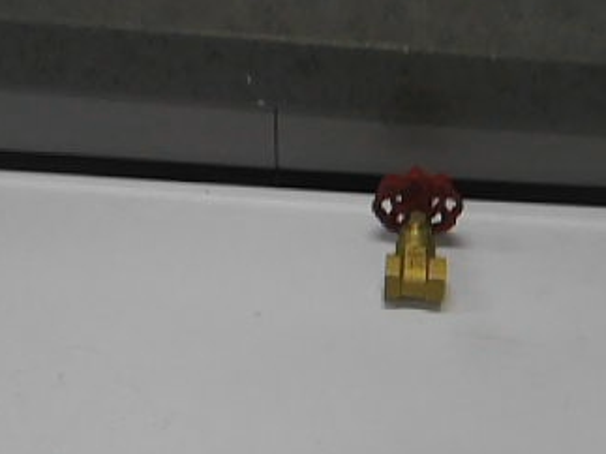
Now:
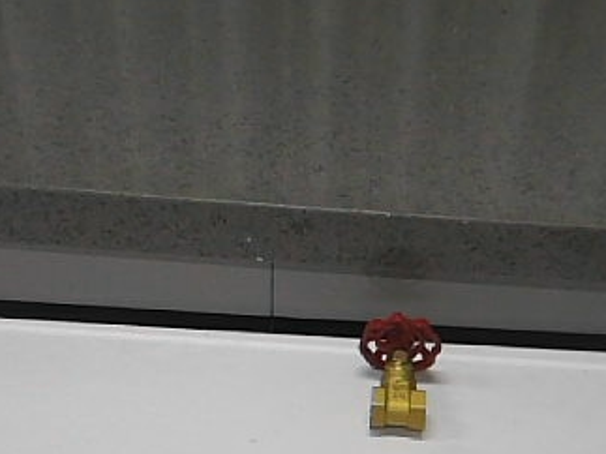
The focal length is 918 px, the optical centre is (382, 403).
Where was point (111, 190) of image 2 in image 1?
[91, 22]
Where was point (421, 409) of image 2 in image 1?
[439, 279]
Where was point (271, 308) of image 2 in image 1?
[275, 159]
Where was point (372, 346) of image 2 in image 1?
[387, 205]
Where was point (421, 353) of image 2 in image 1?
[440, 214]
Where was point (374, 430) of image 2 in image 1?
[388, 302]
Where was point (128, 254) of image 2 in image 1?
[115, 96]
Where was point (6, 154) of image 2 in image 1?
out of view
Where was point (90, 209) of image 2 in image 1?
[69, 44]
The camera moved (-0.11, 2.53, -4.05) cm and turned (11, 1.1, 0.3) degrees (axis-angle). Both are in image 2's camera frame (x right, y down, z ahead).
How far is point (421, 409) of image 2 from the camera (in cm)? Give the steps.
In image 1: (439, 279)
Lens distortion: small
Corrected for the turn = (439, 279) rotated by (-11, -1.1, -0.3) degrees = (421, 456)
Parallax in y = 456 − 409 = 47 px
Pixels from centre = 456 − 403 = 53 px
Depth = (focal length × move down − pixels from centre × move ahead) / parallax = (918 × 2.53 − 53 × (-4.05)) / 47 = (2322.54 − (-214.65)) / 47 = 2537.19 / 47 = 54.0 cm
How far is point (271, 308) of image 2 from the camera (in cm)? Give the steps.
In image 1: (275, 159)
Lens distortion: small
Corrected for the turn = (275, 159) rotated by (-11, -1.1, -0.3) degrees = (260, 341)
Parallax in y = 341 − 308 = 33 px
Pixels from centre = 341 − 403 = -62 px
Depth = (focal length × move down − pixels from centre × move ahead) / parallax = (918 × 2.53 − (-62) × (-4.05)) / 33 = (2322.54 − 251.1) / 33 = 2071.44 / 33 = 62.8 cm
